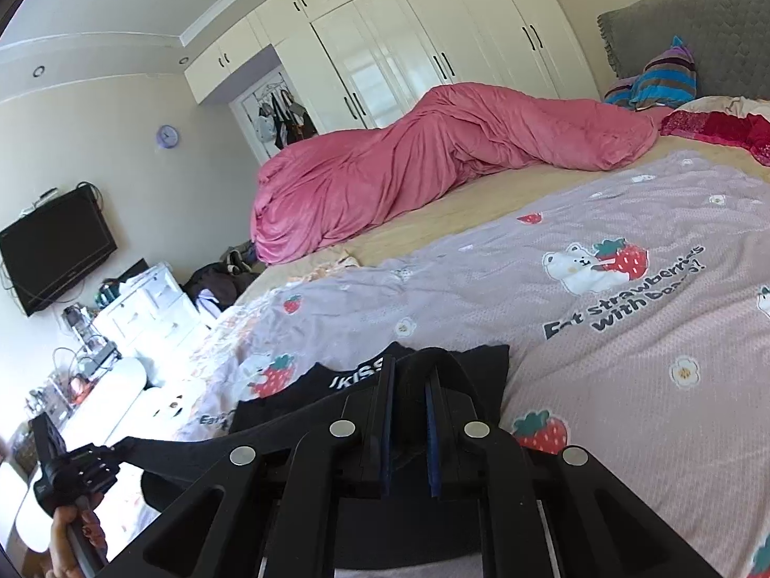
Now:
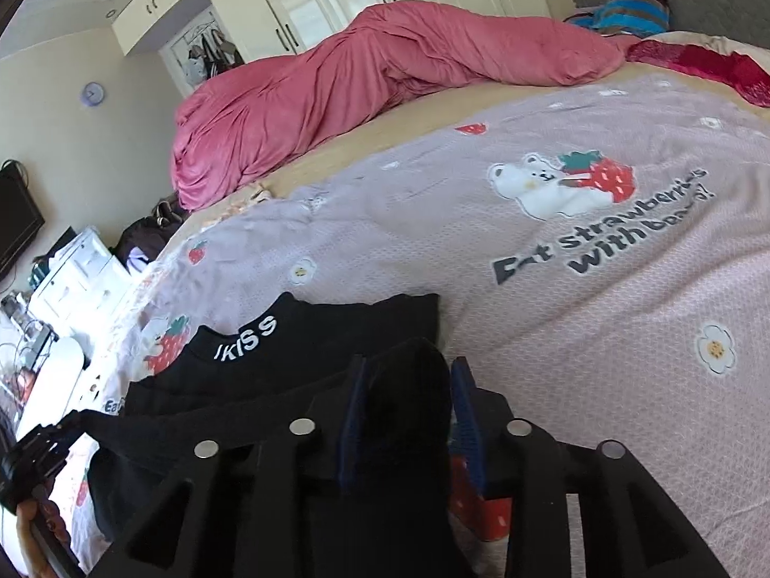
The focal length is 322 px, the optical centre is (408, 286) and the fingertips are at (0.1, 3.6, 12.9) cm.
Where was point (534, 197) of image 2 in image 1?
[574, 279]
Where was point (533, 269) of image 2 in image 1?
[569, 329]
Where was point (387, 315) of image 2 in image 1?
[473, 358]
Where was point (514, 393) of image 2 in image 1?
[547, 405]
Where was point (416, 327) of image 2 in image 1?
[494, 366]
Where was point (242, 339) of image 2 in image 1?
[359, 373]
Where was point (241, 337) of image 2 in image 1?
[358, 371]
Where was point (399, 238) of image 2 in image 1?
[479, 307]
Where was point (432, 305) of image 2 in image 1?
[504, 352]
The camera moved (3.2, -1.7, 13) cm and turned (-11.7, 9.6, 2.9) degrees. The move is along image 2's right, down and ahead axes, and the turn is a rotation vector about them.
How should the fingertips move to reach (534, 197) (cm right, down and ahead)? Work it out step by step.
Match in image 1: (574, 279)
Lens distortion: too large to triangulate
Depth by eye ≈ 28.1 cm
Right of the camera ≈ 12.0 cm
Down from the camera ≈ -8.4 cm
From the fingertips = (right, down, depth) − fingertips = (12.0, -8.4, 28.1) − (0.1, 3.6, 12.9) = (11.9, -12.0, 15.2) cm
Would the fingertips close on that exact spot? no
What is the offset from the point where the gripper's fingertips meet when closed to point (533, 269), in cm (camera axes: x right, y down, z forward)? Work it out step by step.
Match in image 1: (569, 329)
Lens distortion: too large to triangulate
Depth by eye ≈ 22.1 cm
Right of the camera ≈ 9.0 cm
Down from the camera ≈ -1.2 cm
From the fingertips = (right, down, depth) − fingertips = (9.0, -1.2, 22.1) − (0.1, 3.6, 12.9) = (8.9, -4.8, 9.2) cm
Would the fingertips close on that exact spot? no
